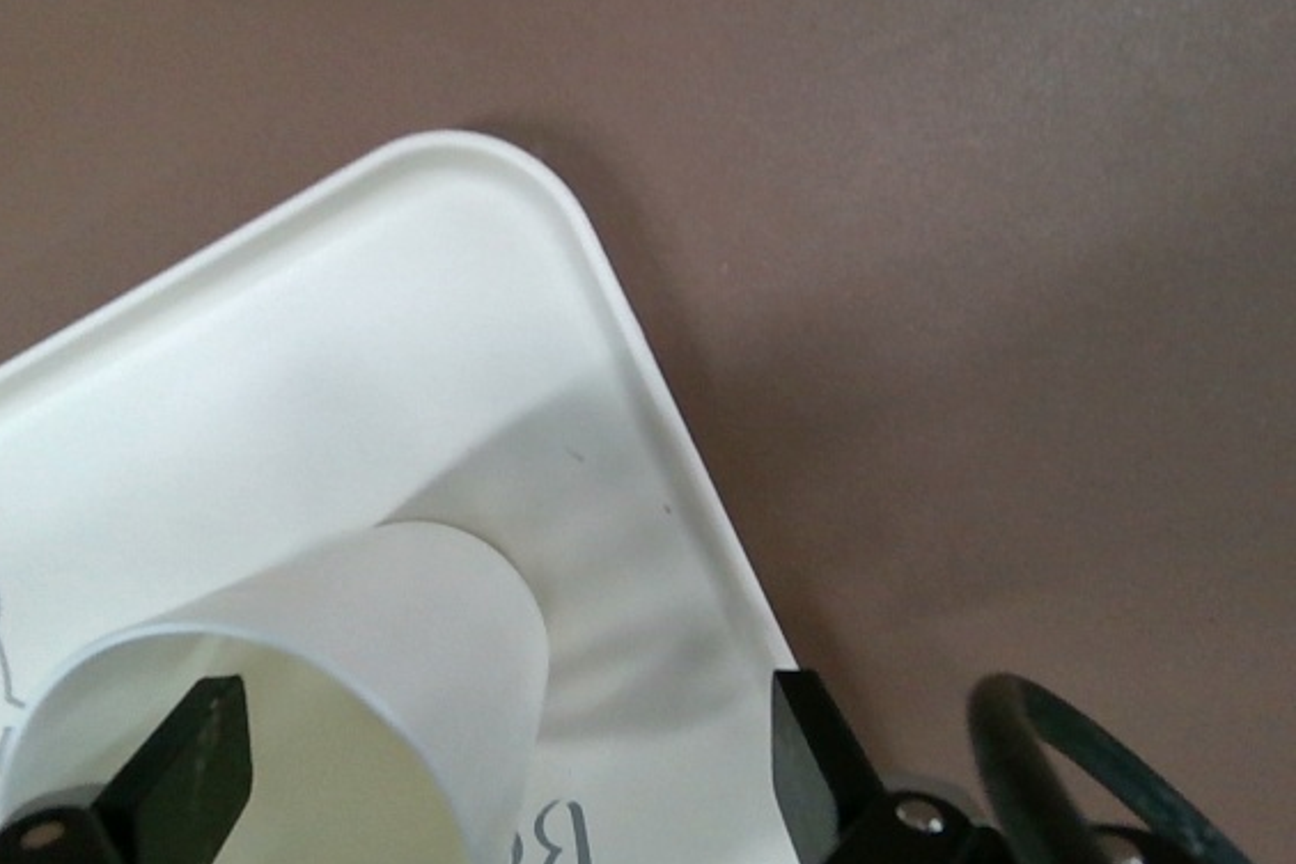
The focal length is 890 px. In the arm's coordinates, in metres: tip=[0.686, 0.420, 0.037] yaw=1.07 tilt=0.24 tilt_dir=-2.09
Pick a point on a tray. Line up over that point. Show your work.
Tray: pixel (356, 338)
Where the gripper would land: (509, 686)
Error right in the picture ≈ -0.044 m
Error up in the picture ≈ 0.061 m
Picture right, in the arm's axes = (cos(yaw), sin(yaw)) = (cos(1.07), sin(1.07)) = (0.480, 0.877)
Picture up, in the arm's axes = (-sin(yaw), cos(yaw)) = (-0.877, 0.480)
Move = error right × picture right + error up × picture up = -0.044 × (0.480, 0.877) + 0.061 × (-0.877, 0.480) = (-0.075, -0.009) m
Target = tip + move = (0.686, 0.420) + (-0.075, -0.009) = (0.611, 0.411) m
Distance to move = √((-0.075)² + (-0.009)²) = 0.076 m
Lined up to begin with (within 0.02 m)? 0.076 ≥ 0.02, so no
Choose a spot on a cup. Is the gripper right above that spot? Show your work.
Cup: pixel (400, 635)
Where the gripper would land: (509, 686)
Error right in the picture ≈ -0.012 m
Error up in the picture ≈ 0.017 m
Picture right, in the arm's axes = (cos(yaw), sin(yaw)) = (cos(1.07), sin(1.07)) = (0.480, 0.877)
Picture up, in the arm's axes = (-sin(yaw), cos(yaw)) = (-0.877, 0.480)
Move = error right × picture right + error up × picture up = -0.012 × (0.480, 0.877) + 0.017 × (-0.877, 0.480) = (-0.021, -0.002) m
Target = tip + move = (0.686, 0.420) + (-0.021, -0.002) = (0.665, 0.418) m
Distance to move = √((-0.021)² + (-0.002)²) = 0.021 m
Lined up (within 0.02 m)? 0.021 ≥ 0.02, so no
